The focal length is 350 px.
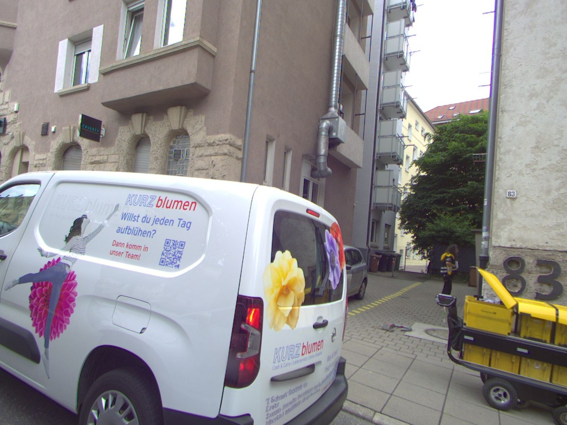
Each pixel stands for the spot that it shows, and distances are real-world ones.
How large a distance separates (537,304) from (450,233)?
52.0 ft

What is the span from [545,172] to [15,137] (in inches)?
628

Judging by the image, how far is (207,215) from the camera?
1987 millimetres

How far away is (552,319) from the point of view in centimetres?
392

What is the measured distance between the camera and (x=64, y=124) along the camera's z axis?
11.3m

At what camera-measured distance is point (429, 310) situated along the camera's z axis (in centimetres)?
904

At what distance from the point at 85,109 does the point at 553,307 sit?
40.0 feet

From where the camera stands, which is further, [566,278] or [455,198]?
[455,198]

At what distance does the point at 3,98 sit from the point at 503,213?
17416 millimetres

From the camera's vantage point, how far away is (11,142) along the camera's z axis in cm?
1306

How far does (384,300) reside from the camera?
9702mm

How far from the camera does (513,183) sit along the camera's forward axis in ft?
17.3

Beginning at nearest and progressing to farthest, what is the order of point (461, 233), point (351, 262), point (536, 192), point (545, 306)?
point (351, 262) → point (545, 306) → point (536, 192) → point (461, 233)

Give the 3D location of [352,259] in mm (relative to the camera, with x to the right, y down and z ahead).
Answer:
(573, 379, 2967)

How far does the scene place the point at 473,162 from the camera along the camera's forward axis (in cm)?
2246

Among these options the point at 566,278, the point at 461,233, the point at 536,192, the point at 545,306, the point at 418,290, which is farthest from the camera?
the point at 461,233

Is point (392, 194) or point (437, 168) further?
point (437, 168)

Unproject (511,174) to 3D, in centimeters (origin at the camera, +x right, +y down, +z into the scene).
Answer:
(329, -53, 526)

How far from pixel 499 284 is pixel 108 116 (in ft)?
34.2

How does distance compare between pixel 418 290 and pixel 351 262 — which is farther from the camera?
pixel 418 290

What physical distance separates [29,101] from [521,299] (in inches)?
618

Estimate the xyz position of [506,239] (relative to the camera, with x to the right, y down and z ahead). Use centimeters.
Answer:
(321, 38, 521)

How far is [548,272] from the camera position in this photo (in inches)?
191
